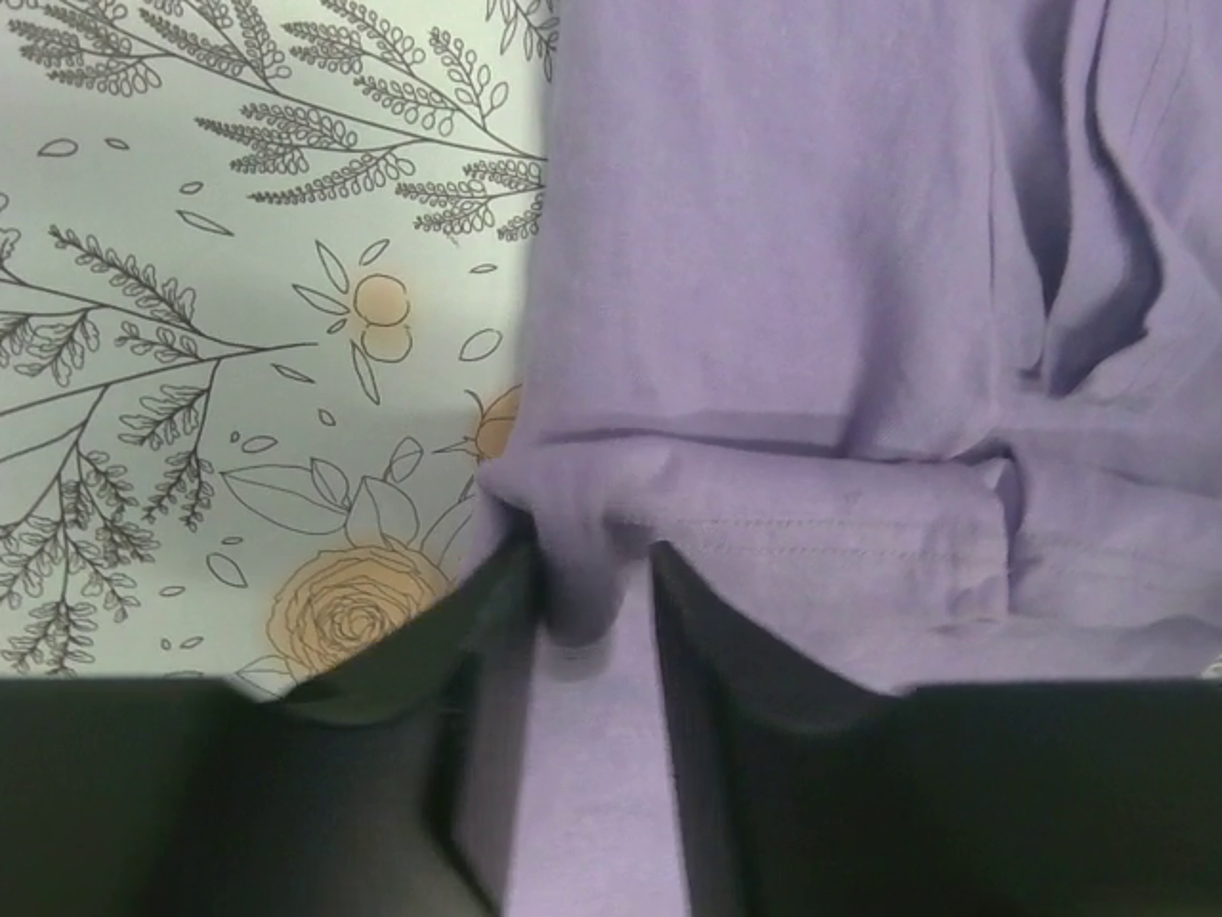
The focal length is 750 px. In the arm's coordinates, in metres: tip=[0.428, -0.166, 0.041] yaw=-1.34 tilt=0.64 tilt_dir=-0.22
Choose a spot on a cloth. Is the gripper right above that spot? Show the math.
Cloth: at (871, 335)
Where the gripper would land: (577, 540)
Error right in the picture ≈ 0.072 m
Error up in the picture ≈ 0.039 m
Picture right, in the arm's axes = (cos(yaw), sin(yaw)) = (cos(-1.34), sin(-1.34)) = (0.229, -0.973)
Picture up, in the arm's axes = (-sin(yaw), cos(yaw)) = (0.973, 0.229)
Move = error right × picture right + error up × picture up = 0.072 × (0.229, -0.973) + 0.039 × (0.973, 0.229) = (0.054, -0.061) m
Target = tip + move = (0.428, -0.166) + (0.054, -0.061) = (0.482, -0.227) m
Length of the move = √(0.054² + (-0.061)²) = 0.081 m
Lined up (within 0.02 m)? 0.081 ≥ 0.02, so no
